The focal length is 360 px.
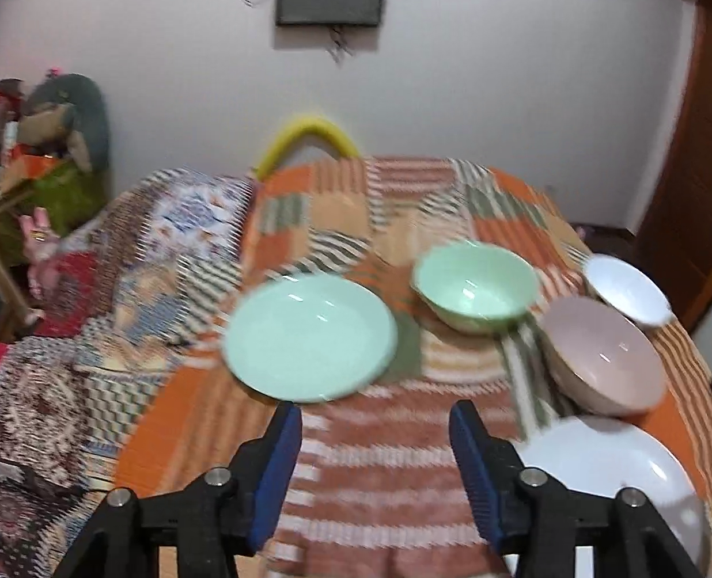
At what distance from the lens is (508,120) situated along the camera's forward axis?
4.655ft

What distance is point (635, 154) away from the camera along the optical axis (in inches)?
61.70

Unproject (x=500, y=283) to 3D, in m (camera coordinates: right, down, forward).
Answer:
(0.179, -0.009, 0.415)

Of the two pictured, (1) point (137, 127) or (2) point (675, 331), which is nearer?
(2) point (675, 331)

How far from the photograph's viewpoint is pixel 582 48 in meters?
1.166

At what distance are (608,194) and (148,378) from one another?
7.845ft

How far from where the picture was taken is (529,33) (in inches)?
44.81

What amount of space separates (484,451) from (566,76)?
1890mm

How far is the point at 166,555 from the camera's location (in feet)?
0.621

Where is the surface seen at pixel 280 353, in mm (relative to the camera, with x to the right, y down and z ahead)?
(-79, 66, 359)

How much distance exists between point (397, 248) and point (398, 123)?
3.514 feet

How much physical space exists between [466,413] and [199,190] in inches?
28.09

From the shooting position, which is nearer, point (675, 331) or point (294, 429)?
point (294, 429)

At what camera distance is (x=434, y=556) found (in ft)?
0.639

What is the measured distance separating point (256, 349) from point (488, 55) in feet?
5.028

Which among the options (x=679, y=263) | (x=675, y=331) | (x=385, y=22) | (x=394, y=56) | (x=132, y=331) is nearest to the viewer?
(x=675, y=331)

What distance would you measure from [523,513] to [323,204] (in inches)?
26.53

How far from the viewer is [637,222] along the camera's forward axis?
183.1cm

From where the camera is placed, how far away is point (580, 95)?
4.383 ft

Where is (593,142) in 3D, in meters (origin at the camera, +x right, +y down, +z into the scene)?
(1.278, -0.845, 1.511)

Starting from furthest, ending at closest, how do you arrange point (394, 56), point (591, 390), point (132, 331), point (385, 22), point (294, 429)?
point (394, 56) → point (385, 22) → point (132, 331) → point (591, 390) → point (294, 429)

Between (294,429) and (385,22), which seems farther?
(385,22)

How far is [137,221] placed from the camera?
0.630m
